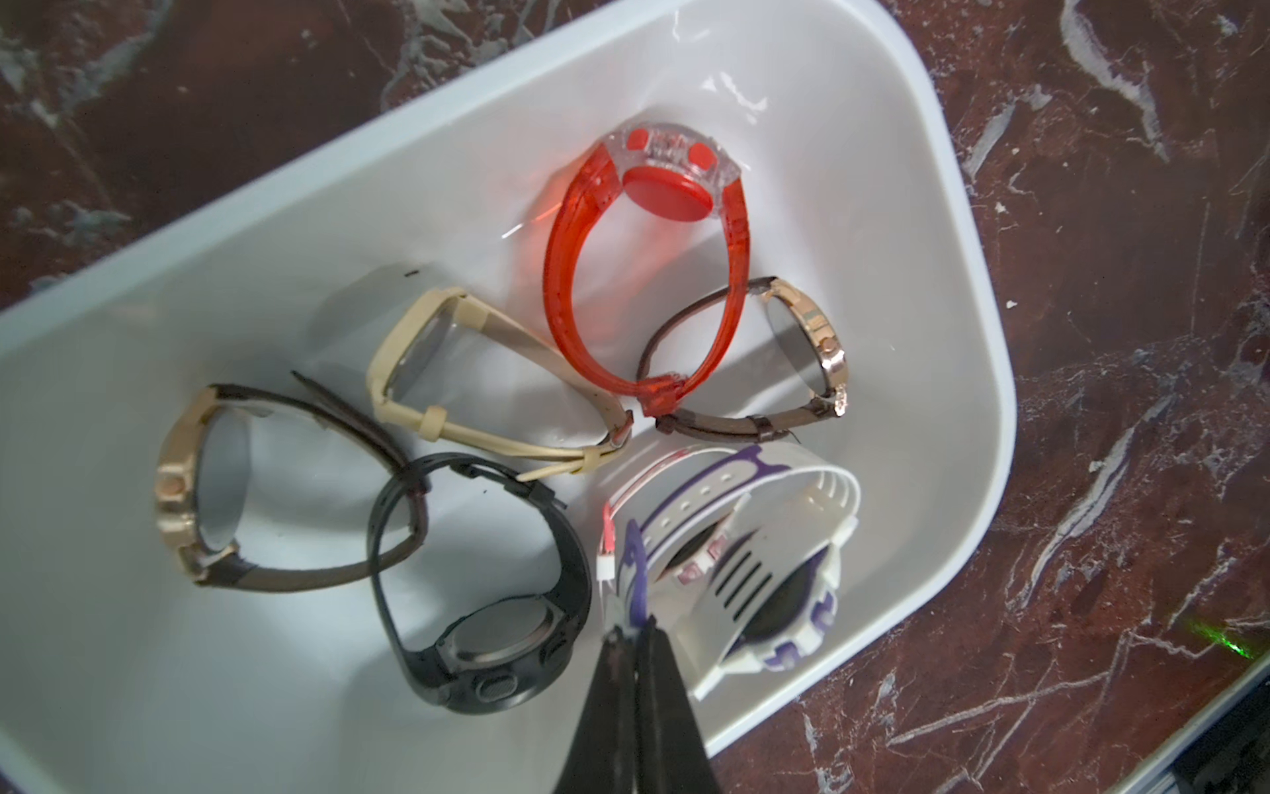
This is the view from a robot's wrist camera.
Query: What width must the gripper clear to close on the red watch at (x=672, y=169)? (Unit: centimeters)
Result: ~6.3 cm
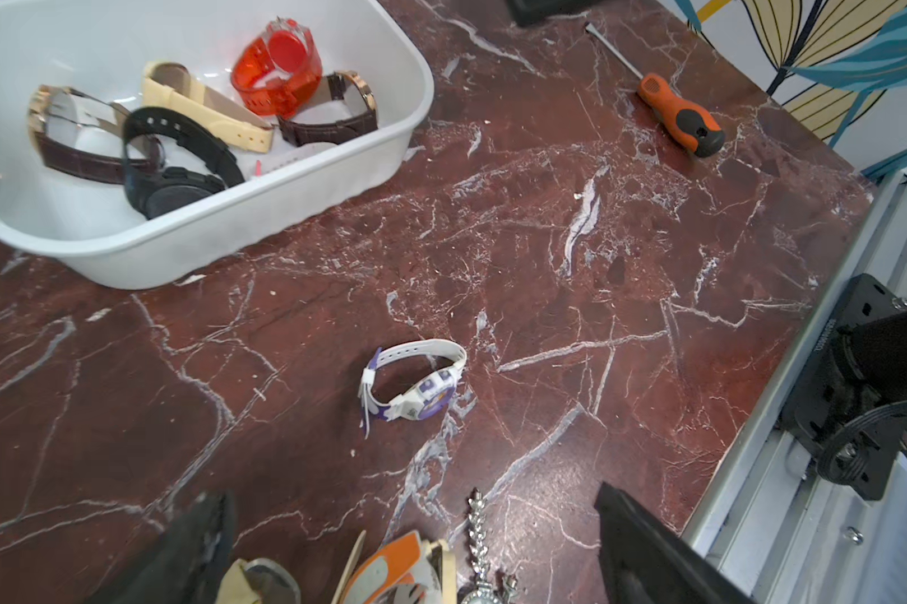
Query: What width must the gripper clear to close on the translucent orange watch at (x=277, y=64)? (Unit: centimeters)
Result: ~7.0 cm
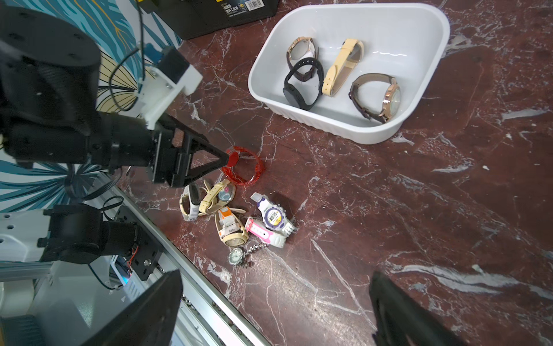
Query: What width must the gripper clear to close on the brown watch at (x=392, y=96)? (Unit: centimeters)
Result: ~7.0 cm
